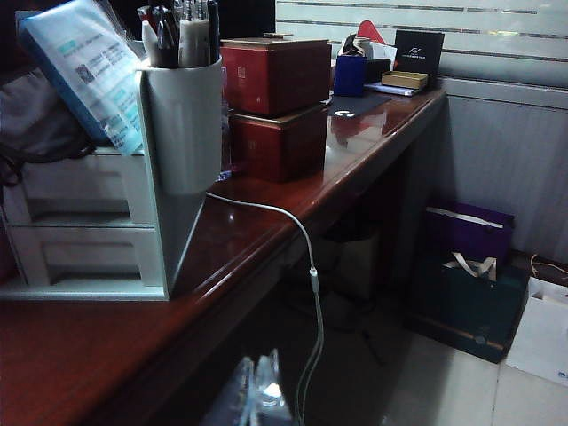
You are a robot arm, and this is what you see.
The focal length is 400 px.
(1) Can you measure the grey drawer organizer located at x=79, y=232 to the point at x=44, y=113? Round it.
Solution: 9 cm
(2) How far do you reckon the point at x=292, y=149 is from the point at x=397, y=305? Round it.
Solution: 106 cm
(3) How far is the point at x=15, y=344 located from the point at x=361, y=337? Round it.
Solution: 116 cm
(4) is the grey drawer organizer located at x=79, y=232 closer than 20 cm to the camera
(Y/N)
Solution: N
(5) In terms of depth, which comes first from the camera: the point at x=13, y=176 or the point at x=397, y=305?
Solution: the point at x=13, y=176
